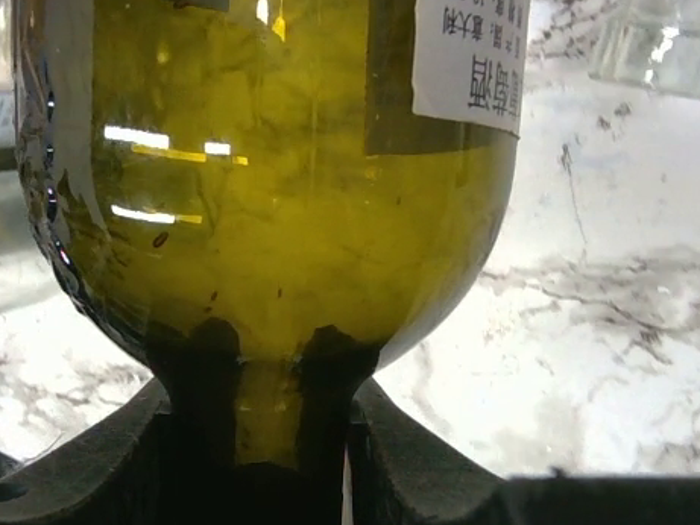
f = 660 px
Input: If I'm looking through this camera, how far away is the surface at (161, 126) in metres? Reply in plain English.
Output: Looking through the camera, the surface at (161, 126) is about 0.074 m away.
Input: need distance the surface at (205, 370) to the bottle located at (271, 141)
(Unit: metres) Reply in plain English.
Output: A straight line from the surface at (205, 370) to the bottle located at (271, 141) would be 0.034 m long.
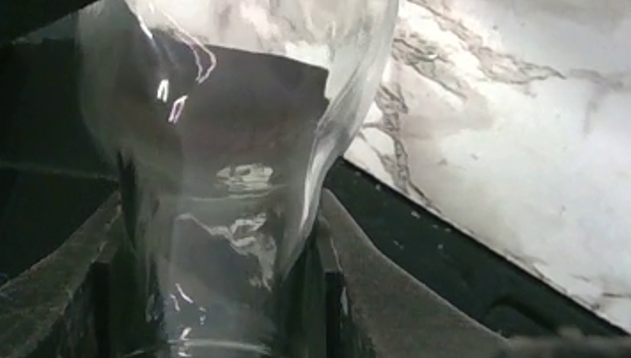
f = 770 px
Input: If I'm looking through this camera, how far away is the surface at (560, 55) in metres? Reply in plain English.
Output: Looking through the camera, the surface at (560, 55) is about 0.307 m away.
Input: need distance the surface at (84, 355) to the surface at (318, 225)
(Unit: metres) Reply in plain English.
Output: A straight line from the surface at (84, 355) to the surface at (318, 225) would be 0.043 m long.
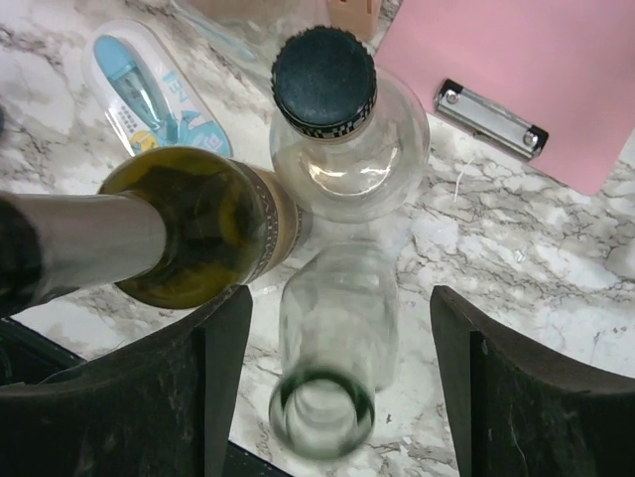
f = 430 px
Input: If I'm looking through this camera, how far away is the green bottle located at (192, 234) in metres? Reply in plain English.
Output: Looking through the camera, the green bottle located at (192, 234) is about 0.170 m away.
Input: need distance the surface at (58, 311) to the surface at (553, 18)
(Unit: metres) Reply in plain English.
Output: A straight line from the surface at (58, 311) to the surface at (553, 18) would be 0.498 m long.
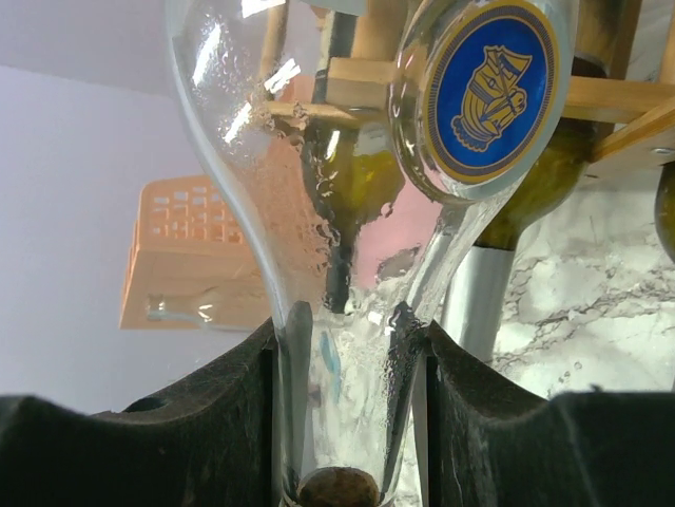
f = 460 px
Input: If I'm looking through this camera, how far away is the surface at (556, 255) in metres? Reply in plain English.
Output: Looking through the camera, the surface at (556, 255) is about 0.343 m away.
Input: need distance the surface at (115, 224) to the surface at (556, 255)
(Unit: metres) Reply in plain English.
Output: A straight line from the surface at (115, 224) to the surface at (556, 255) would be 0.819 m long.
